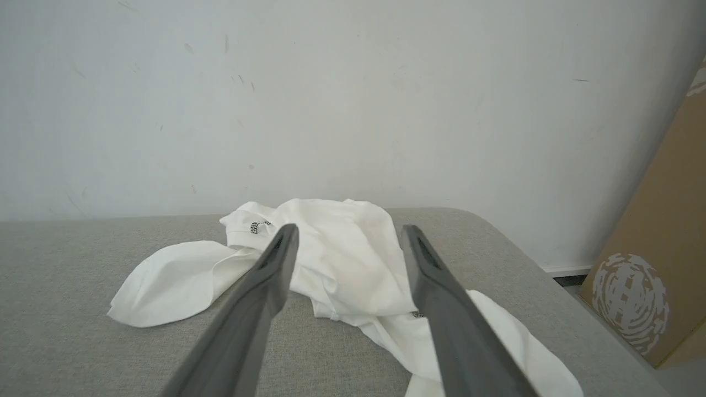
Give the depth of the surface at (289, 145) relative to the camera.
(1) 526 mm
(2) 267 mm
=> 1
Give the depth of the surface at (352, 41) relative to the camera.
(1) 294 mm
(2) 452 mm
(3) 124 mm
(4) 191 mm
=> 2
Give the depth of the surface at (79, 75) relative to the camera.
(1) 442 mm
(2) 848 mm
(3) 3121 mm
(4) 1627 mm
=> 1
